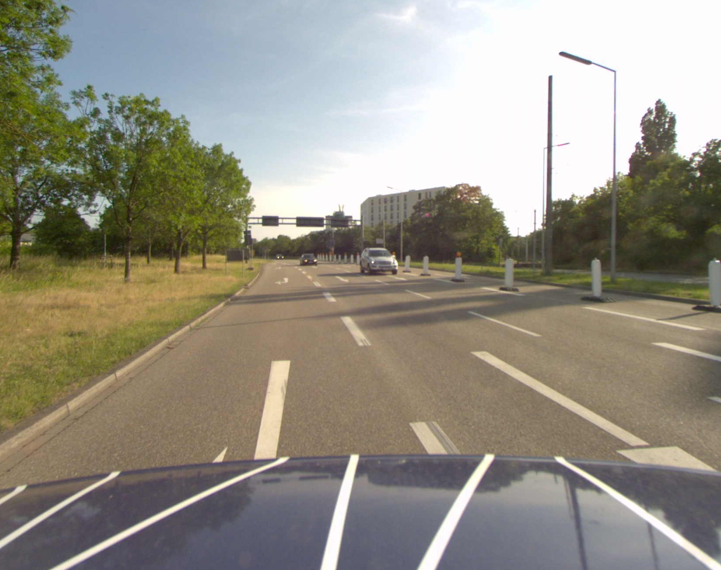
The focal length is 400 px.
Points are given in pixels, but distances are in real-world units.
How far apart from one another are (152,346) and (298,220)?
53958 mm

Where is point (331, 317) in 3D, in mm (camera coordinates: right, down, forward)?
(-747, 804, 10159)

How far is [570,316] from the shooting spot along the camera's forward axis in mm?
10367

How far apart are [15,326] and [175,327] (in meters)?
3.87

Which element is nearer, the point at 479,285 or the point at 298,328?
the point at 298,328

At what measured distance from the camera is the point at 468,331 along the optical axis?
8.55 meters

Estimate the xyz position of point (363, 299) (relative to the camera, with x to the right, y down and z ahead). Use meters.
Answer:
(0.08, 0.47, 14.51)

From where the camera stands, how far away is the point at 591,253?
44.0 m

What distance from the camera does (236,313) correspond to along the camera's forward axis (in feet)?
37.4

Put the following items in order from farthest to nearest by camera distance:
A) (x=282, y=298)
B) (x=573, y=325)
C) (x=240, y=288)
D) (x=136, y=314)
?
(x=240, y=288) > (x=282, y=298) > (x=136, y=314) > (x=573, y=325)

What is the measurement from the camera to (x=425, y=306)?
40.5 feet

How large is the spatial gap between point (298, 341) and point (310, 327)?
1480 millimetres

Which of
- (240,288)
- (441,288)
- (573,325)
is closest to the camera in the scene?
(573,325)

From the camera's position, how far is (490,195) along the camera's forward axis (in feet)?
210

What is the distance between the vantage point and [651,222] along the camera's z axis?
41231 millimetres

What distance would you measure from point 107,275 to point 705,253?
4220 centimetres

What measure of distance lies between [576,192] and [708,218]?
2352cm

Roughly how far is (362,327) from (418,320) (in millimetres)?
1744

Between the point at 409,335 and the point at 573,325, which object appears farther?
the point at 573,325

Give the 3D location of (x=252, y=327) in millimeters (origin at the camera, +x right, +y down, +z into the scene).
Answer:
(-2485, 950, 9218)

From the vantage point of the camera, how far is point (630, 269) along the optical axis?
35707mm

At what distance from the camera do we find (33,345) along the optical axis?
726 centimetres

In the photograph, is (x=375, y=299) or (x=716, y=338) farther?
(x=375, y=299)
